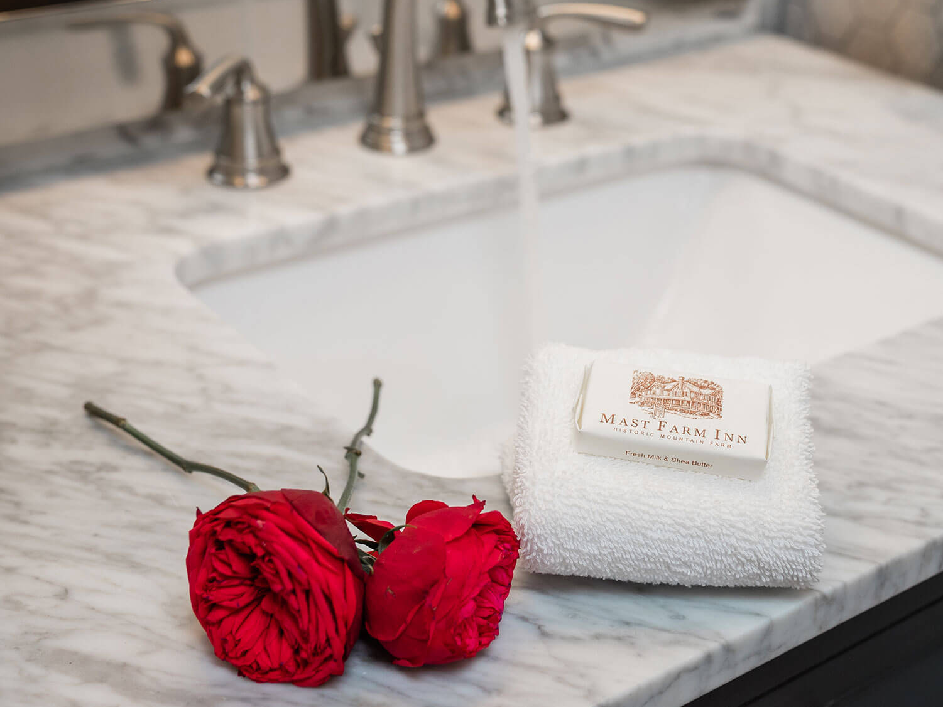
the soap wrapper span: 8.0cm
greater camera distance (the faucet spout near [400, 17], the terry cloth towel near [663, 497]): the faucet spout
